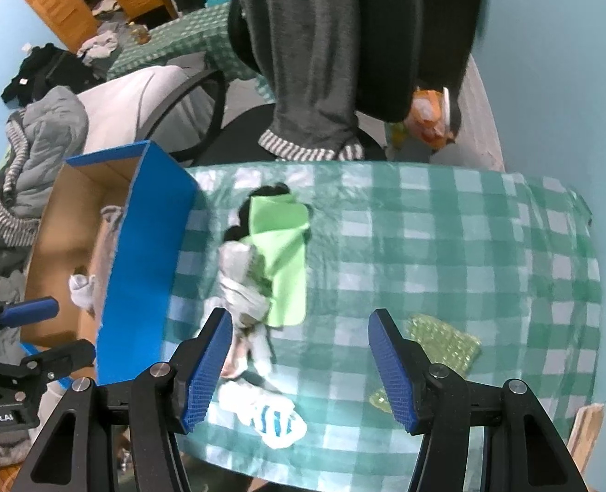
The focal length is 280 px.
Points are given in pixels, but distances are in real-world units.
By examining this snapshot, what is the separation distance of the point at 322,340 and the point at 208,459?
216 millimetres

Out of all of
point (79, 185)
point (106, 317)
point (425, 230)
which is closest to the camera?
point (106, 317)

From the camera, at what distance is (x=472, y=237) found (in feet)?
0.929

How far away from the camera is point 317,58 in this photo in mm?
467

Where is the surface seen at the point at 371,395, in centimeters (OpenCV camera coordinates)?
(7.1, 15.4, 25.9)

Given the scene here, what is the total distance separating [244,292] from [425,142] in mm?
749

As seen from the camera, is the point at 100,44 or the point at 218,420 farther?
the point at 100,44

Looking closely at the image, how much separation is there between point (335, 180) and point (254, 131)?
432 mm

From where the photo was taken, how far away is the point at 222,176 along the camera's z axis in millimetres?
373

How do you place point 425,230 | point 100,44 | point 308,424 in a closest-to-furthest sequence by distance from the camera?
1. point 308,424
2. point 425,230
3. point 100,44

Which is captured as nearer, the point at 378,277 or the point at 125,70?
the point at 378,277

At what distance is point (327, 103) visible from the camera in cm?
54.9

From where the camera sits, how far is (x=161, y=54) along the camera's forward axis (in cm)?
122.0

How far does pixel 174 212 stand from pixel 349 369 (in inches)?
10.97

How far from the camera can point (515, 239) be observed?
26.9 cm

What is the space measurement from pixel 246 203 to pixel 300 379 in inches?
7.90

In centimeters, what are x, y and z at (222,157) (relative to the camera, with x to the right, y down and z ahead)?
(-20.0, -22.1, 67.0)

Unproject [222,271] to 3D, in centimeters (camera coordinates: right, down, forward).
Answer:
(-8.2, 2.6, 28.4)

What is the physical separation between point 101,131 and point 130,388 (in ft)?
4.165

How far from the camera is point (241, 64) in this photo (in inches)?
52.35

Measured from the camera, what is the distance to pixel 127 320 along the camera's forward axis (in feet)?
0.847

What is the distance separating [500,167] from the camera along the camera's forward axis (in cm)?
58.7

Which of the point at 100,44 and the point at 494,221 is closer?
the point at 494,221
